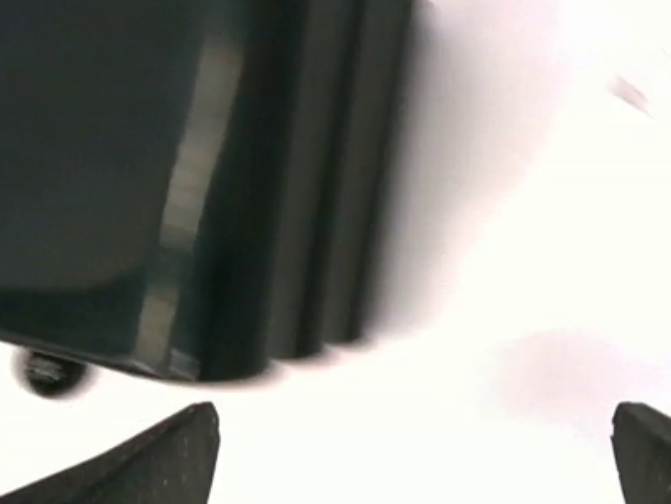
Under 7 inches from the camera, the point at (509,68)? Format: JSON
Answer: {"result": false}
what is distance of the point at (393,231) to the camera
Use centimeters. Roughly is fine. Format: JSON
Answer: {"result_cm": 40}
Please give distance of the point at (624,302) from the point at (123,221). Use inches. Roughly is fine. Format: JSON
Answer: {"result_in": 10}
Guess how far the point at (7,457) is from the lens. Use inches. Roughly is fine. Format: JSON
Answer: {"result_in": 20}
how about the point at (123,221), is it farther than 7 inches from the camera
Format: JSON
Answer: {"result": true}
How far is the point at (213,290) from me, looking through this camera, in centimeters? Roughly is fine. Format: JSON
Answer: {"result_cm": 25}
